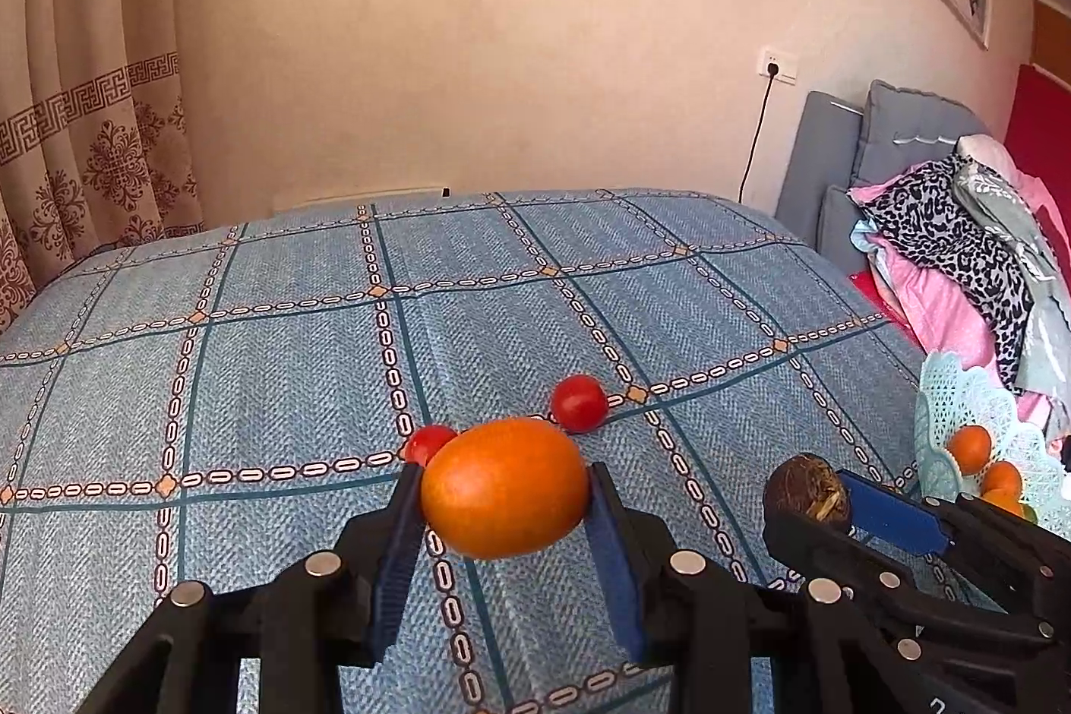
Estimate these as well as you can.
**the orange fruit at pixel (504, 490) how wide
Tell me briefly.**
Approximately 4.0 cm.

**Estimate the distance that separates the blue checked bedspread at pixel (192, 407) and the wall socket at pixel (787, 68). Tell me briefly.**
Roughly 158.5 cm.

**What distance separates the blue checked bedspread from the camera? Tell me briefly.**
21.2 cm or so.

